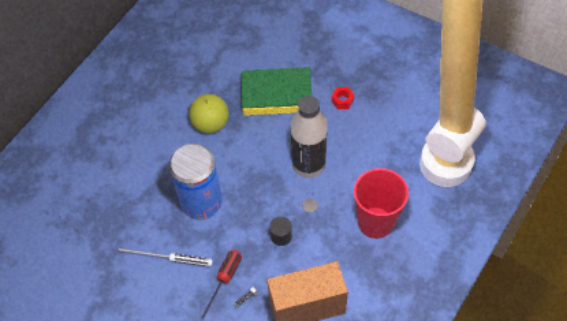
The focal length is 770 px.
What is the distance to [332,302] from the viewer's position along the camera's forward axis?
104.1cm

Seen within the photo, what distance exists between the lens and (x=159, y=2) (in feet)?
4.63

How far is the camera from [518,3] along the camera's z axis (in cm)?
134.9

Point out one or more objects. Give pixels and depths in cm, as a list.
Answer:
- can (196, 180): 107.7 cm
- box (308, 295): 102.1 cm
- sponge (275, 90): 126.8 cm
- screwdriver (227, 271): 111.2 cm

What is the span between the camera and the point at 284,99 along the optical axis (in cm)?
125.9

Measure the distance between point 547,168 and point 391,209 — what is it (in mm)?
624

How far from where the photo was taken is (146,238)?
3.822 ft

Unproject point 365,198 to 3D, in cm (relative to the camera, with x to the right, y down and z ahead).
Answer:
(12.0, 5.7, 114.8)

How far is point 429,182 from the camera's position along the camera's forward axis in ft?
3.94

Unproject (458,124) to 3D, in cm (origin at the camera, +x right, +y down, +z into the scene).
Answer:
(23.8, -4.8, 108.3)

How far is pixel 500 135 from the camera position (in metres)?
1.24

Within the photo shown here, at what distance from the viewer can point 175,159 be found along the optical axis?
109.4 cm
